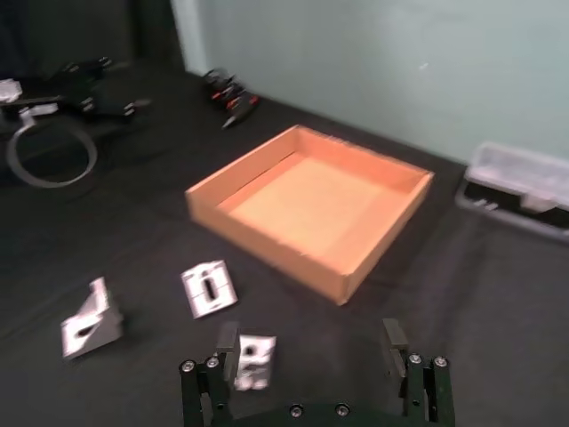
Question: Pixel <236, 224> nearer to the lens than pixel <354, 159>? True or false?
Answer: True

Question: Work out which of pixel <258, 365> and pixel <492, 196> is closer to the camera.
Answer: Pixel <258, 365>

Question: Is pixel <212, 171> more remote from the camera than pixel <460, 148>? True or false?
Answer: False

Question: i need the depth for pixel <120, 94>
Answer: Approximately 0.682 m

